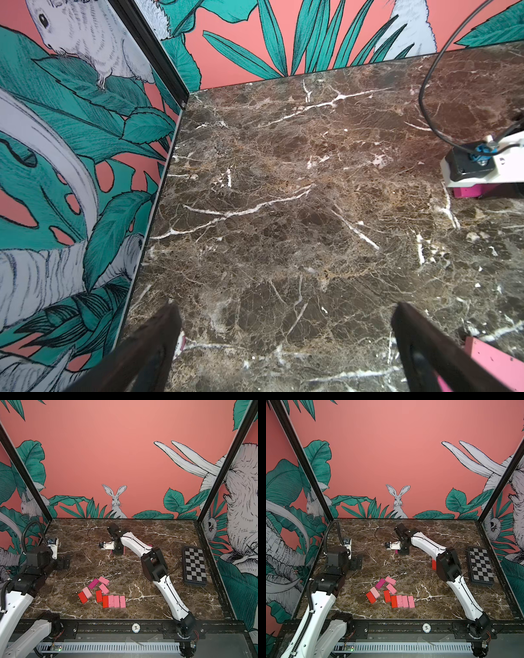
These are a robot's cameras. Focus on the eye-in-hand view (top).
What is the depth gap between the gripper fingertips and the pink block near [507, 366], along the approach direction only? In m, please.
About 0.060 metres, forward only.
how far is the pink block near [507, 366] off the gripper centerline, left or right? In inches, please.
Estimate: 8.9 inches to the right.
